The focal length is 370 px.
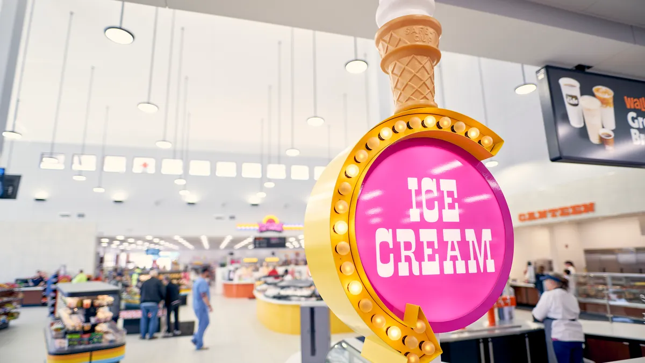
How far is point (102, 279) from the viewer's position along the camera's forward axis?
1590 centimetres

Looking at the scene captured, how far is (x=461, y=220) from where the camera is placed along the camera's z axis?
0.99m

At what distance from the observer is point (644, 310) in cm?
619

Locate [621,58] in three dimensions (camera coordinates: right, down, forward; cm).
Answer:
(315, -130, 393)

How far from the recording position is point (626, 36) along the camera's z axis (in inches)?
146

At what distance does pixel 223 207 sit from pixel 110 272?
7323mm

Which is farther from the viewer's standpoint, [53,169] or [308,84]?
[53,169]

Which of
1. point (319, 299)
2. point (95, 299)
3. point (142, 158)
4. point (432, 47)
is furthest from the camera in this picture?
point (142, 158)

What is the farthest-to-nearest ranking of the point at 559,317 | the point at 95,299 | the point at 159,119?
the point at 159,119 > the point at 95,299 > the point at 559,317

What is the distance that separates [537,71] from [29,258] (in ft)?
61.8

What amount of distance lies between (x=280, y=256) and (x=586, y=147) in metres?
27.8

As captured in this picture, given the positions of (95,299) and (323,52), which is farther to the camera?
(323,52)

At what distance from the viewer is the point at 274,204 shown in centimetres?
1886

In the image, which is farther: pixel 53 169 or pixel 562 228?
pixel 53 169

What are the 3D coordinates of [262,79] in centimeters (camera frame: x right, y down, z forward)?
(-177, -300, 1105)

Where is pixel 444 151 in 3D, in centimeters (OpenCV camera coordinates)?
(33, -8, 102)

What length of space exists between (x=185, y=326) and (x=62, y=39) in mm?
7964

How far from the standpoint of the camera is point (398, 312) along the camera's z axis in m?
0.86

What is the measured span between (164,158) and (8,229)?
21.5 feet

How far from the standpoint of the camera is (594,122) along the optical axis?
353 cm

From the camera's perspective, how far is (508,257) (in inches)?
40.1

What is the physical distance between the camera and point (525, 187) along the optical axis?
12.1 metres

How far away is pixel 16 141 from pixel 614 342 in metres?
20.3
